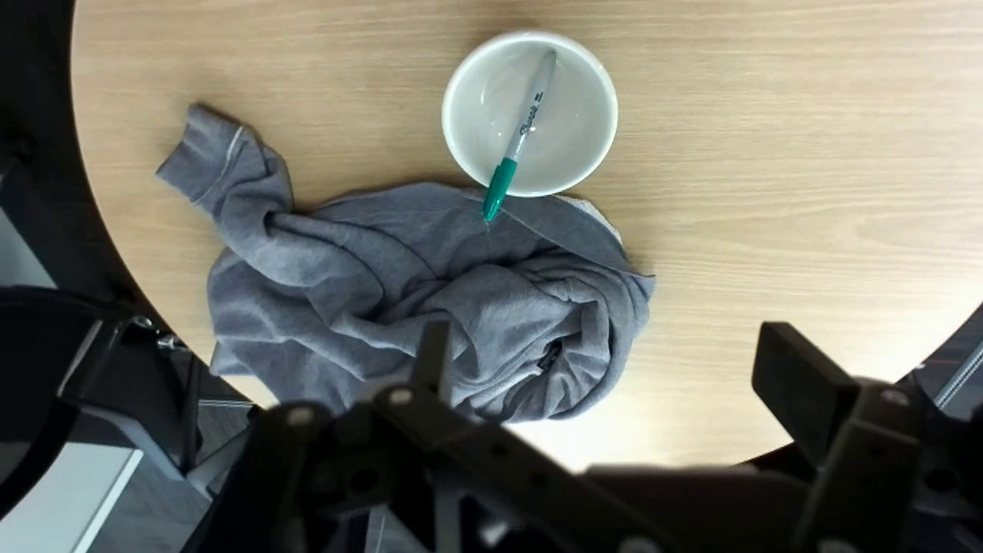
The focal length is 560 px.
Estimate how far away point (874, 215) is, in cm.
53.5
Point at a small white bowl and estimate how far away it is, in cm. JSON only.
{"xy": [571, 139], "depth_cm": 47.1}
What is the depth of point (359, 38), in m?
0.449
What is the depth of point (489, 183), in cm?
45.6
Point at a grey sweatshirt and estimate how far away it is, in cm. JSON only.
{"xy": [332, 279], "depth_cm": 55.9}
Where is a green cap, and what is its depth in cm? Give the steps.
Location: (503, 175)
Edge pixels: (486, 219), (509, 159)
Apparent size = sqrt((509 - 486)^2 + (219 - 159)^2) = 64 px
Physical size: about 5.1 cm
Distance from the camera = focal length * physical size / apparent size = 560 * 5.1 / 64 = 44.6 cm
